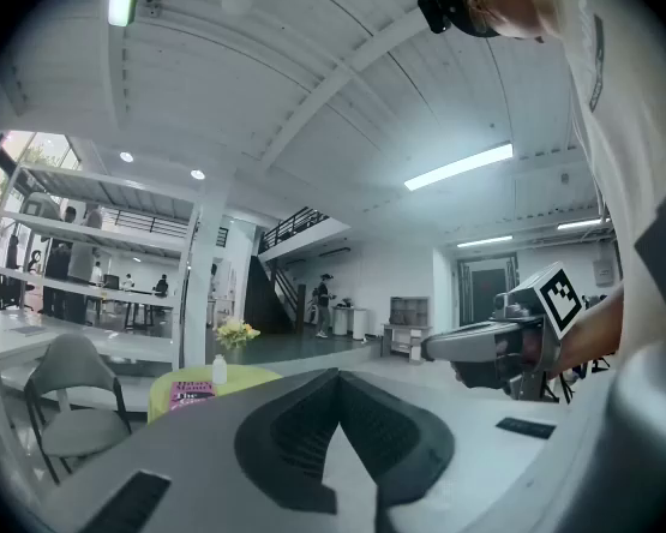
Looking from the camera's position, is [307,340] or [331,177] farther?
[307,340]

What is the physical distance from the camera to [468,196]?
2.495 metres

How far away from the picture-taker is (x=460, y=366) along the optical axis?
16.6 centimetres

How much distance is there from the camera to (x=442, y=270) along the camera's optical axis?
386.0 centimetres

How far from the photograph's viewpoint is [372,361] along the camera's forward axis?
3.238m

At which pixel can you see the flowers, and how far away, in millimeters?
(237,331), 739 millimeters

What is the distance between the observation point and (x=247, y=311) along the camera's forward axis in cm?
391.0

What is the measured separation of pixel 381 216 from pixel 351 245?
177.8 cm

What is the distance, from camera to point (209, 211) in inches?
69.29

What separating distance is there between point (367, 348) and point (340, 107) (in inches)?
150.84

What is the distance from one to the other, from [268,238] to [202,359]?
22.914 feet

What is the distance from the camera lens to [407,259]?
12.849 feet

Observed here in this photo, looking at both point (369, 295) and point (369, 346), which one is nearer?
point (369, 346)

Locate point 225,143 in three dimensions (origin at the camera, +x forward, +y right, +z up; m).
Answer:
(1.885, -1.380, 1.570)

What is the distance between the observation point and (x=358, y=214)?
349.5 cm

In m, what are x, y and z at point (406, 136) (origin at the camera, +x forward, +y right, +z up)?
(1.691, 0.796, 1.468)

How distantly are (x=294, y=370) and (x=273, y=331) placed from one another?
6.978ft

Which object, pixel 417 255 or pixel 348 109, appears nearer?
pixel 348 109
